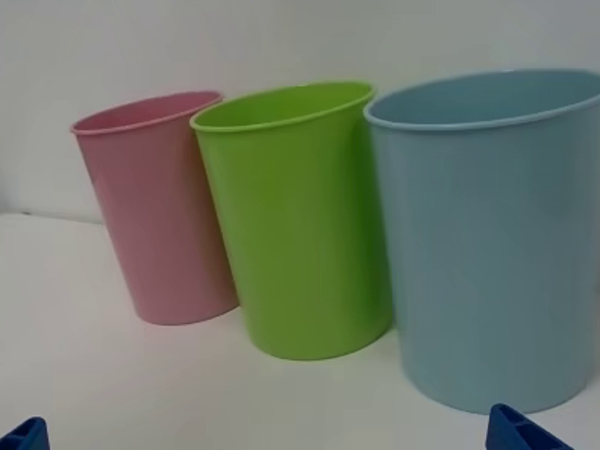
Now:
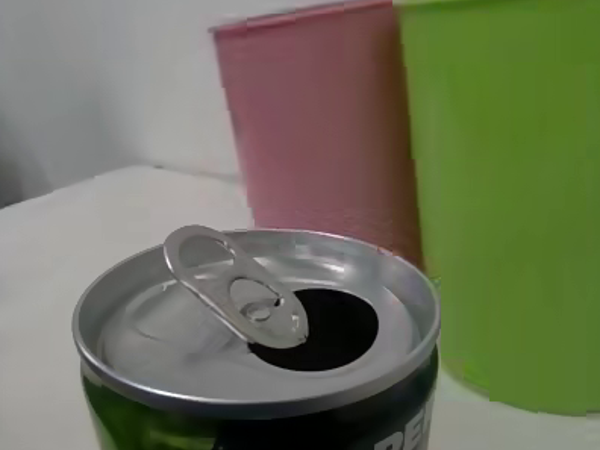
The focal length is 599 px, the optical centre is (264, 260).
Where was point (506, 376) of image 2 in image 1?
[291, 337]
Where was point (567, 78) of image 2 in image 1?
[290, 165]
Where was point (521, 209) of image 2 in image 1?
[281, 236]
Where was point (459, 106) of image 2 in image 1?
[239, 179]
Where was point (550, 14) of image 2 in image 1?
[275, 133]
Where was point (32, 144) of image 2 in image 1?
out of view
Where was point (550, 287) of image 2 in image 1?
[304, 279]
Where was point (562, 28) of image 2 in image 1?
[282, 140]
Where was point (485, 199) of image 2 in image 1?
[261, 231]
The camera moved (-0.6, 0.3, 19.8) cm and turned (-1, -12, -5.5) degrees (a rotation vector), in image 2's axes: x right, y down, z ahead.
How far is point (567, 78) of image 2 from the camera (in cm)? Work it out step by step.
In image 1: (290, 165)
Lens distortion: small
Corrected for the turn = (290, 165) rotated by (1, 12, 5.5) degrees = (429, 160)
Parallax in x = 429 − 567 = -138 px
Pixels from centre = 429 − 264 = 165 px
Depth = (focal length × move right − pixels from centre × move ahead) ÷ parallax = (599 × (-0.6) − 165 × 19.8) ÷ (-138) = (-359.4 − 3267) ÷ (-138) = -3626.4 ÷ (-138) = 26.3 cm
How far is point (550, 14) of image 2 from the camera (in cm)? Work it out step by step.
In image 1: (275, 133)
Lens distortion: small
Corrected for the turn = (275, 133) rotated by (1, 12, 5.5) degrees = (416, 126)
Parallax in x = 416 − 550 = -134 px
Pixels from centre = 416 − 264 = 152 px
Depth = (focal length × move right − pixels from centre × move ahead) ÷ parallax = (599 × (-0.6) − 152 × 19.8) ÷ (-134) = (-359.4 − 3009.6) ÷ (-134) = -3369 ÷ (-134) = 25.1 cm
